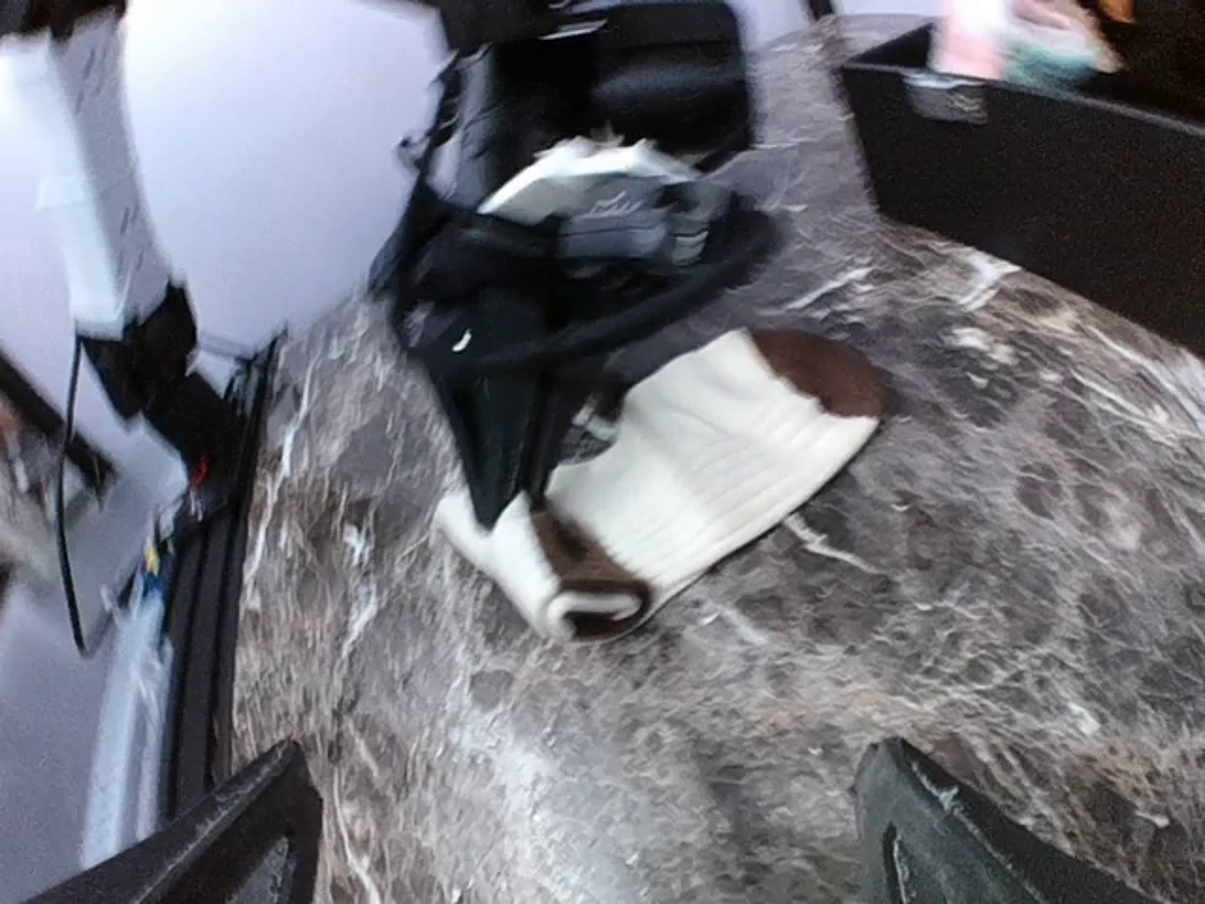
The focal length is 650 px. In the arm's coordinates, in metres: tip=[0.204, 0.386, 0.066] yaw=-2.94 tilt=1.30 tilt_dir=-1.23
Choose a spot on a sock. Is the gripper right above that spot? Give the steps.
Sock: at (735, 434)
Spot straight below the gripper: (702, 846)
Error right in the image ≈ 0.028 m
Error up in the image ≈ 0.129 m
Image right, in the arm's axes = (cos(yaw), sin(yaw)) = (cos(-2.94), sin(-2.94)) = (-0.980, -0.200)
Image up, in the arm's axes = (-sin(yaw), cos(yaw)) = (0.200, -0.980)
Move = error right * image right + error up * image up = 0.028 * (-0.980, -0.200) + 0.129 * (0.200, -0.980) = (-0.002, -0.132) m
Target = tip + move = (0.204, 0.386) + (-0.002, -0.132) = (0.202, 0.254) m
Length of the move = sqrt((-0.002)^2 + (-0.132)^2) = 0.132 m
Lined up (within 0.02 m)? 0.132 >= 0.02, so no
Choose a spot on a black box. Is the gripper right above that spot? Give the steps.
Black box: at (1077, 187)
Spot straight below the gripper: (702, 846)
Error right in the image ≈ 0.169 m
Error up in the image ≈ 0.138 m
Image right, in the arm's axes = (cos(yaw), sin(yaw)) = (cos(-2.94), sin(-2.94)) = (-0.980, -0.200)
Image up, in the arm's axes = (-sin(yaw), cos(yaw)) = (0.200, -0.980)
Move = error right * image right + error up * image up = 0.169 * (-0.980, -0.200) + 0.138 * (0.200, -0.980) = (-0.138, -0.169) m
Target = tip + move = (0.204, 0.386) + (-0.138, -0.169) = (0.066, 0.217) m
Length of the move = sqrt((-0.138)^2 + (-0.169)^2) = 0.218 m
Lined up (within 0.02 m)? 0.218 >= 0.02, so no
